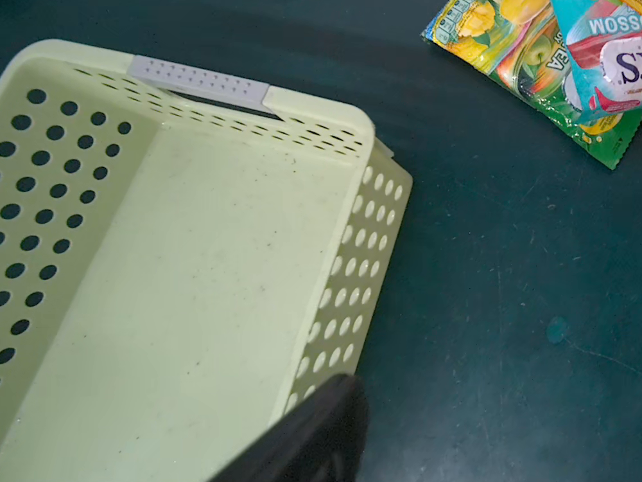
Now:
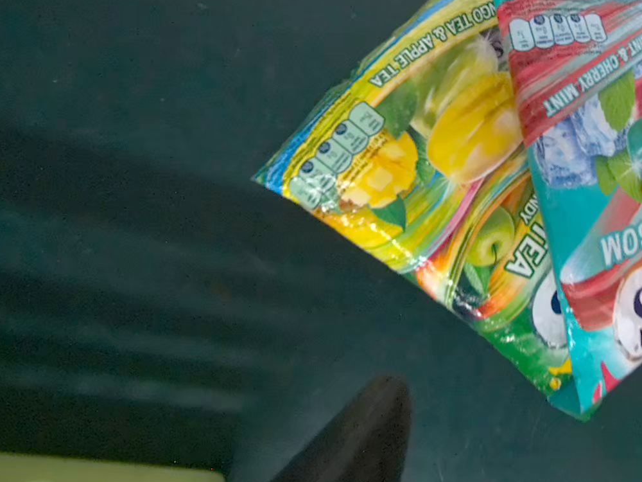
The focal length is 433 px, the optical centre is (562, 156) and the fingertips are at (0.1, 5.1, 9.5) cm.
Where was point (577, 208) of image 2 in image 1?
[572, 5]
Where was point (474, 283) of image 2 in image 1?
[528, 73]
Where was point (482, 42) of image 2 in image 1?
out of view
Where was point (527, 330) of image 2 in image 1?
[561, 100]
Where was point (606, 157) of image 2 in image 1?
out of view
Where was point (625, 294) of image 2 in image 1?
[609, 51]
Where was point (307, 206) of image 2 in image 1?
[443, 43]
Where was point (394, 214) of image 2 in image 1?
[483, 40]
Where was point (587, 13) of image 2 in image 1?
out of view
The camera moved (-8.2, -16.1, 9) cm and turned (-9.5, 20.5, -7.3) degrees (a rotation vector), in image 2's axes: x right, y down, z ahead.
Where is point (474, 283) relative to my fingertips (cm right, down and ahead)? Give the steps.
Same point in image 1: (528, 73)
Lens distortion: small
With the camera's turn undone = (528, 73) rotated by (9.5, -20.5, 7.3) degrees = (372, -33)
Disparity in y = -33 − 283 = -316 px
Pixels from centre = -33 − 156 = -189 px
Depth = (focal length × move down − pixels from centre × move ahead) / disparity = (433 × (-16.1) − (-189) × 9) / (-316) = (-6971.3 − (-1701)) / (-316) = -5270.3 / (-316) = 16.7 cm
Right of the camera ≈ -3.4 cm
Down from the camera ≈ 4.5 cm
From the fingertips = (right, down, depth) − fingertips = (-3.4, 4.5, 16.7) − (0.1, 5.1, 9.5) = (-3.5, -0.6, 7.2) cm
Between the fingers? no
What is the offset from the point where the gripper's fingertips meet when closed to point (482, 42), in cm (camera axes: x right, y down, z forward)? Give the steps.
Same point in image 1: out of view, so can't triangulate
Estimated depth ≈ 18.5 cm
Right of the camera ≈ -3.4 cm
Down from the camera ≈ -4.6 cm
From the fingertips = (right, down, depth) − fingertips = (-3.4, -4.6, 18.5) − (0.1, 5.1, 9.5) = (-3.5, -9.7, 9.0) cm
Between the fingers? no
